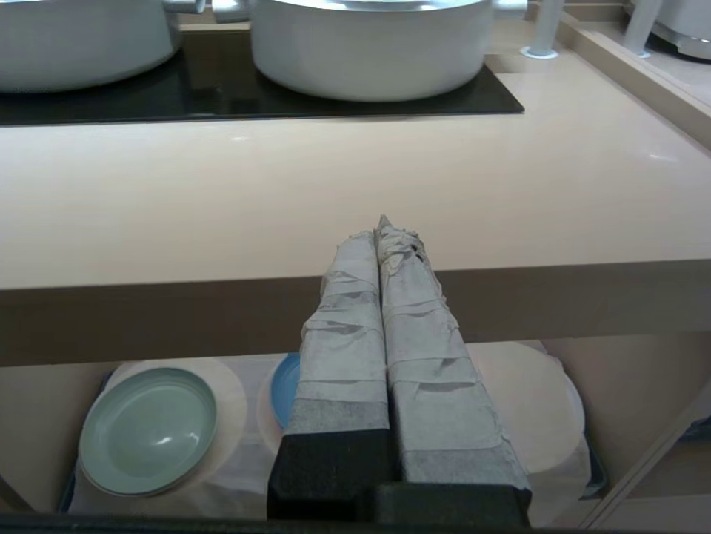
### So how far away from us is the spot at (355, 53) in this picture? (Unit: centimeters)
Depth: 52.0cm.

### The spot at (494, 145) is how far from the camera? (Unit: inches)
Its depth is about 19.7in.

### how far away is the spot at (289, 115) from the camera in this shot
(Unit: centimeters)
Somewhere near 54.5cm.

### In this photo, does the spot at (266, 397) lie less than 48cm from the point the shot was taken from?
No.

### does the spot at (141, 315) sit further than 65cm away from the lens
No.

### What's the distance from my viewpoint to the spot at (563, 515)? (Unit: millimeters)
Around 711mm.

